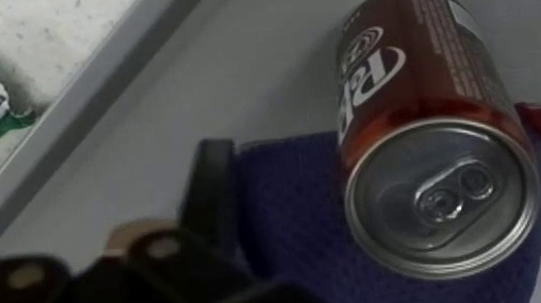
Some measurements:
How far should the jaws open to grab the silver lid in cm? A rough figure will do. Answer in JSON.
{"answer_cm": 5}
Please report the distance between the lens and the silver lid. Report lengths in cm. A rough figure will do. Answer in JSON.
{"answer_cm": 22}
